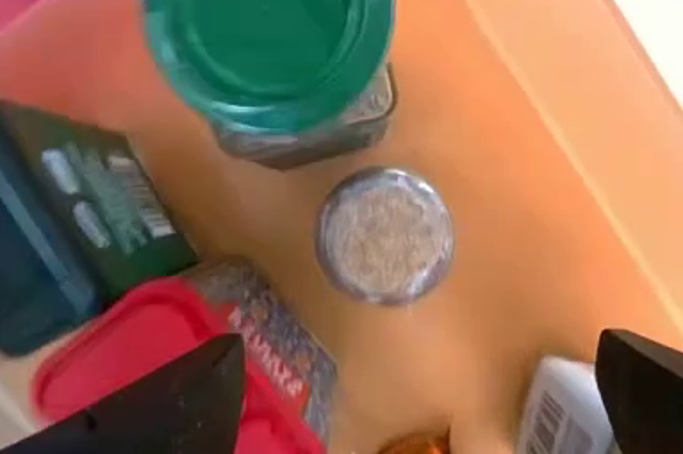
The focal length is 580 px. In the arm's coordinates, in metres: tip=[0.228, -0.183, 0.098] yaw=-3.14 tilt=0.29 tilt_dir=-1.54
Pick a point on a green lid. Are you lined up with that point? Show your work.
Green lid: at (270, 18)
Going straight down, the gripper lands at: (411, 295)
Error right in the image ≈ -0.031 m
Error up in the image ≈ 0.062 m
Image right, in the arm's axes = (cos(yaw), sin(yaw)) = (cos(-3.14), sin(-3.14)) = (-1.000, -0.002)
Image up, in the arm's axes = (-sin(yaw), cos(yaw)) = (0.002, -1.000)
Move = error right × image right + error up × image up = -0.031 × (-1.000, -0.002) + 0.062 × (0.002, -1.000) = (0.031, -0.062) m
New position = tip + move = (0.228, -0.183) + (0.031, -0.062) = (0.259, -0.245) m
Length of the move = √(0.031² + (-0.062)²) = 0.069 m
Lined up (within 0.02 m)? 0.069 ≥ 0.02, so no
